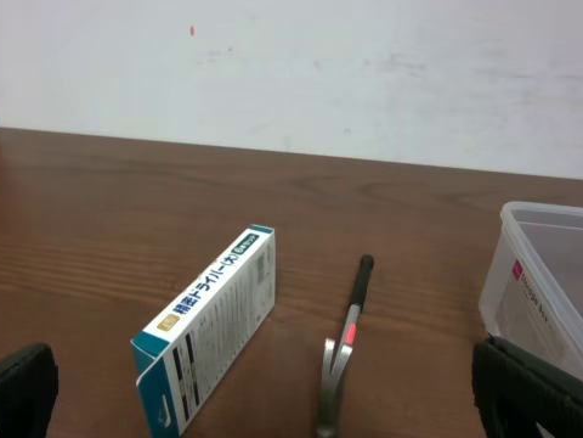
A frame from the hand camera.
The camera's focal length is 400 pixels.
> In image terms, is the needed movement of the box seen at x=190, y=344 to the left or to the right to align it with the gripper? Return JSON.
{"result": "right"}
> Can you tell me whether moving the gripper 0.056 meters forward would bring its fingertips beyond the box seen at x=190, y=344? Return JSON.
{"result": false}
